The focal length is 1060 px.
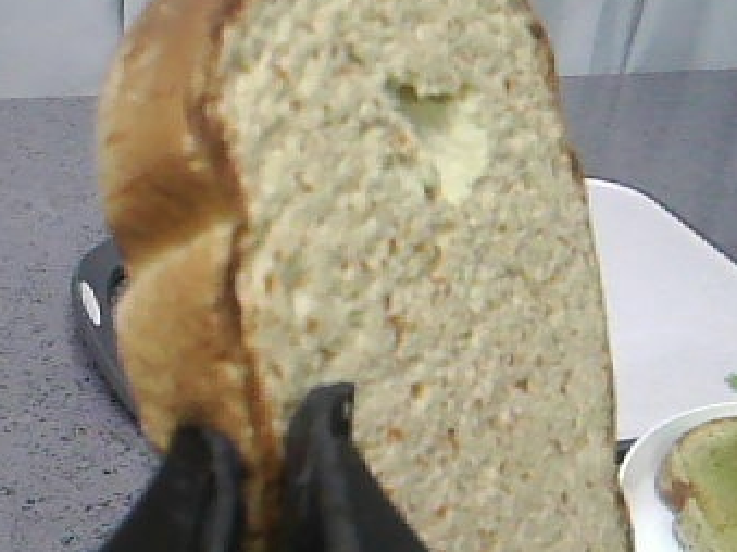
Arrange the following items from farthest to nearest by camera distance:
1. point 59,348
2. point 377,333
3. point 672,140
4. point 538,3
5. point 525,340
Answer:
point 538,3 → point 672,140 → point 59,348 → point 525,340 → point 377,333

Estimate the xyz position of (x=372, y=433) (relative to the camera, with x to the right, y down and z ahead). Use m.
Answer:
(0.000, 0.019, 0.131)

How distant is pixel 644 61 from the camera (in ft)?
2.969

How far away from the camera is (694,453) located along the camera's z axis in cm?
42.1

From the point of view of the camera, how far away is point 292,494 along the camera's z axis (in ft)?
0.359

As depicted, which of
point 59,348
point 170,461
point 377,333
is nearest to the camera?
point 170,461

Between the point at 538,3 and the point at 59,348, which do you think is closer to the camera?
the point at 59,348

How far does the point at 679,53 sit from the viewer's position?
36.06 inches

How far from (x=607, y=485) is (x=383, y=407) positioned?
0.058 meters

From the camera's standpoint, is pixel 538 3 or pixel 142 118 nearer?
pixel 142 118

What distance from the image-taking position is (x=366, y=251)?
0.430 ft

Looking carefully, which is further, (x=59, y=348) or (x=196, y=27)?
(x=59, y=348)

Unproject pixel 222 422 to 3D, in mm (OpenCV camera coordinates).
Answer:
(-16, 16, 116)

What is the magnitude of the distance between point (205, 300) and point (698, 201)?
2.046ft

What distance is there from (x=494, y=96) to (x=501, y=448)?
50mm

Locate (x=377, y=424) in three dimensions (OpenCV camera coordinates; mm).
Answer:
(1, 18, 132)

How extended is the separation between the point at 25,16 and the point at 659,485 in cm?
49.8

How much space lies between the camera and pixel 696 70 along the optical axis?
0.925 meters

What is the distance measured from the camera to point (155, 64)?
0.118 metres

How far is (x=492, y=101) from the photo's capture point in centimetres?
15.4

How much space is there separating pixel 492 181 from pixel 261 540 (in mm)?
63

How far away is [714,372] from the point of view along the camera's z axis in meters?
0.511

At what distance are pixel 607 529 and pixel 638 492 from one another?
10.03 inches
